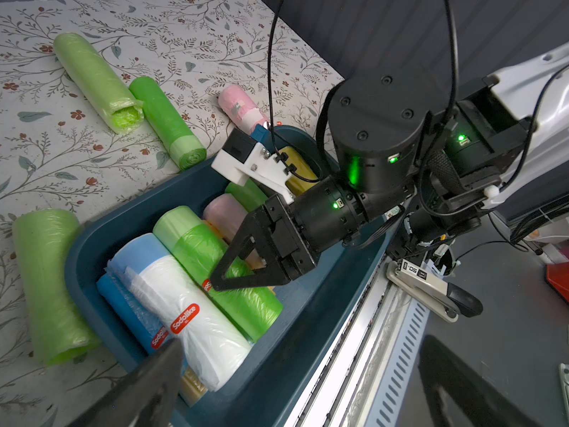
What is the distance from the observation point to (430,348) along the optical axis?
84 millimetres

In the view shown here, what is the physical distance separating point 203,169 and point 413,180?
0.239 metres

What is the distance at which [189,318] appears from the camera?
0.700 feet

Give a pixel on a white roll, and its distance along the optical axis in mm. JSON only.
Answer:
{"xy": [186, 296], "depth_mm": 222}

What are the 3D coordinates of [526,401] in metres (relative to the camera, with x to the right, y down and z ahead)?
(0.418, 0.304, 0.388)

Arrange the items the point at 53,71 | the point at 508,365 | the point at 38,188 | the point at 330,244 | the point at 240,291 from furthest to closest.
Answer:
1. the point at 508,365
2. the point at 53,71
3. the point at 38,188
4. the point at 240,291
5. the point at 330,244

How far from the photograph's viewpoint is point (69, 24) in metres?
0.430

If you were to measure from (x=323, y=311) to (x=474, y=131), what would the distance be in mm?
251

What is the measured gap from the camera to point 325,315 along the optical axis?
30.6cm

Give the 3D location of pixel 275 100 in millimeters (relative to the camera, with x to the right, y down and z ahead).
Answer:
(-19, -233, 528)

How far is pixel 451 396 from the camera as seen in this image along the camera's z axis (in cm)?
7.4

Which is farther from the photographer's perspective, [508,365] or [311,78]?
[311,78]

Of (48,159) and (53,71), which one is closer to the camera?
(48,159)

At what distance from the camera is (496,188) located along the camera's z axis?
0.181 m

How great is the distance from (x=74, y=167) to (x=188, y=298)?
0.809ft

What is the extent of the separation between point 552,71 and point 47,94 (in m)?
0.570

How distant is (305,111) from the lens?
1.795 feet

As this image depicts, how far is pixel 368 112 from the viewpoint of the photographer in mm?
140
